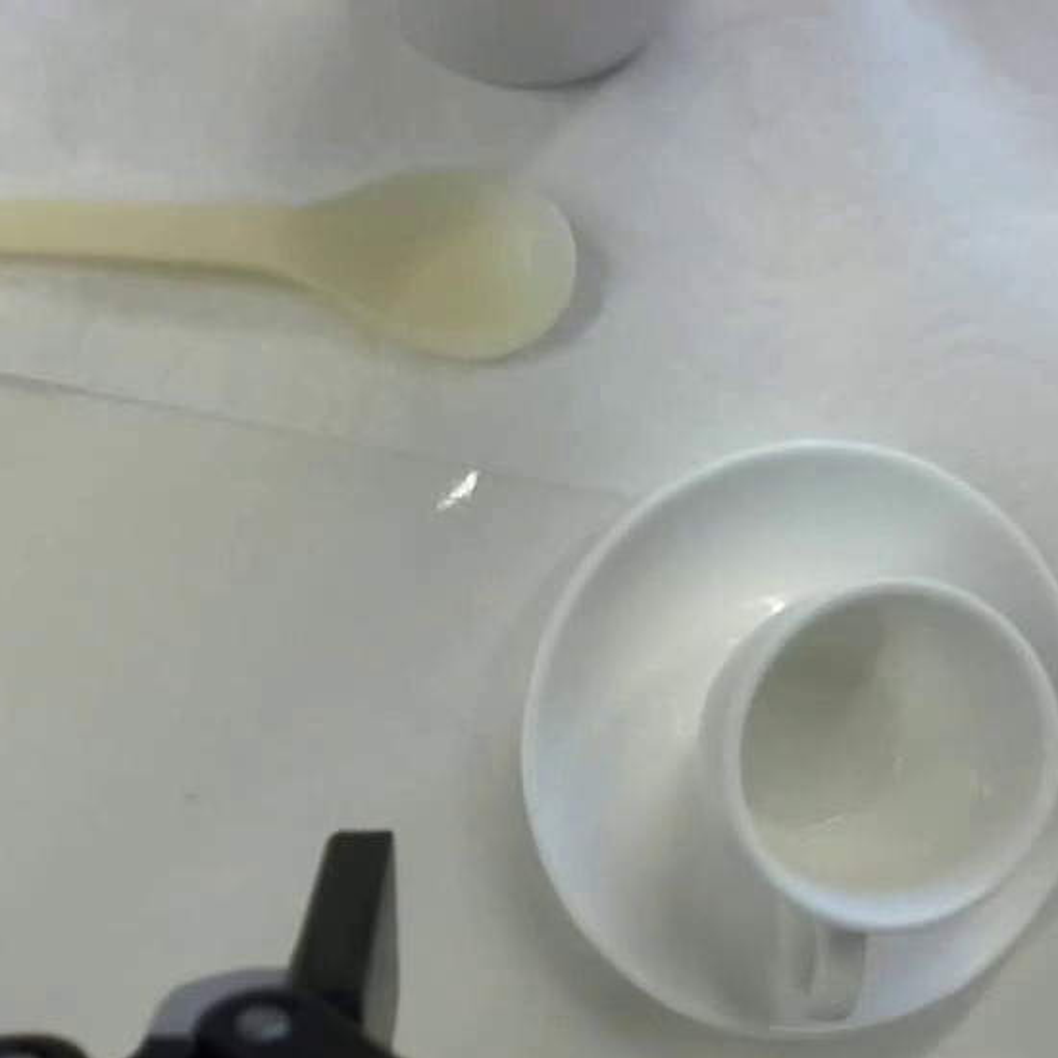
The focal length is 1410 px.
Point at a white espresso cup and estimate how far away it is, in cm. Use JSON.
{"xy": [880, 753], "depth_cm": 29.9}
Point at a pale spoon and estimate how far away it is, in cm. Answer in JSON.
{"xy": [435, 247], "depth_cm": 28.0}
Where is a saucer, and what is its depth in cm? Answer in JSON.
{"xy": [810, 516], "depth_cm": 28.9}
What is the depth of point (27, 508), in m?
0.274
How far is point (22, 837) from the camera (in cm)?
27.9
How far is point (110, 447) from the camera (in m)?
0.276
